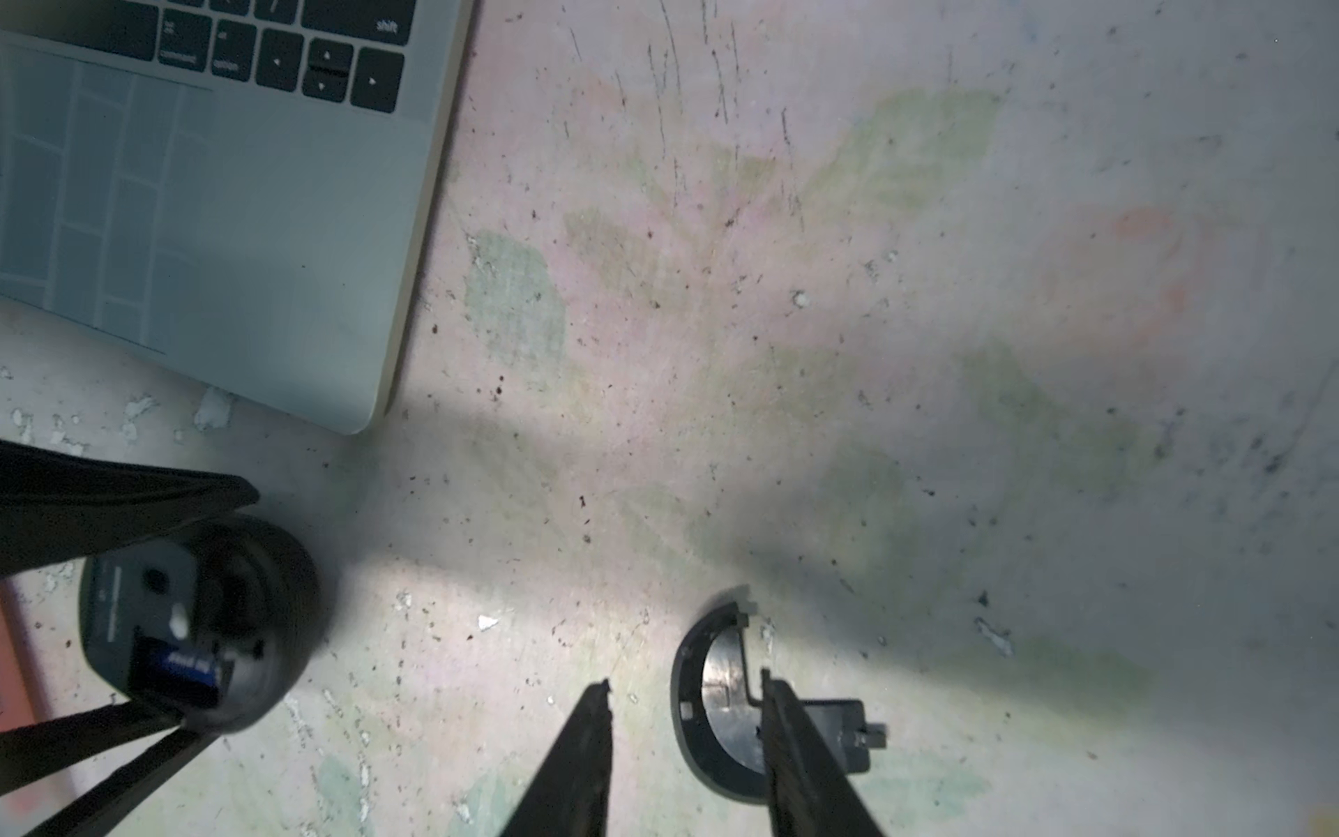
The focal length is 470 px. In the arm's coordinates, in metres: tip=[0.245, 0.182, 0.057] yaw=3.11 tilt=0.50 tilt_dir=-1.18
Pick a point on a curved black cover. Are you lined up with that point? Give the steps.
Curved black cover: at (713, 724)
Where the gripper would land: (710, 620)
Gap right in the picture ≈ 0.000 m
Gap up in the picture ≈ -0.030 m
Picture right, in the arm's axes = (cos(yaw), sin(yaw)) = (cos(3.11), sin(3.11)) = (-1.000, 0.032)
Picture up, in the arm's axes = (-sin(yaw), cos(yaw)) = (-0.032, -1.000)
Move = gap right × picture right + gap up × picture up = 0.000 × (-1.000, 0.032) + (-0.030) × (-0.032, -1.000) = (0.001, 0.030) m
New position = tip + move = (0.245, 0.182) + (0.001, 0.030) = (0.246, 0.212) m
Distance to move = √(0.001² + 0.030²) = 0.030 m
Lined up (within 0.02 m)? 0.030 ≥ 0.02, so no
